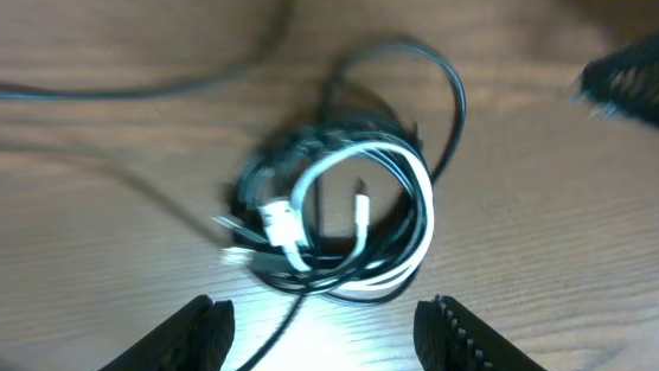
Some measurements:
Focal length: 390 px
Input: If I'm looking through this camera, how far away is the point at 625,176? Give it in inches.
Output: 10.6 in
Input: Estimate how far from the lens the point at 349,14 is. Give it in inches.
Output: 9.4 in
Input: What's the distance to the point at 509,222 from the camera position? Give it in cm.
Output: 25.8 cm
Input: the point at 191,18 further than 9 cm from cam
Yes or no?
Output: Yes
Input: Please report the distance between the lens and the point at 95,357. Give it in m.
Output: 0.226 m
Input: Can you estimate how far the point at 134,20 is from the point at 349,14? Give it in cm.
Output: 12.8 cm
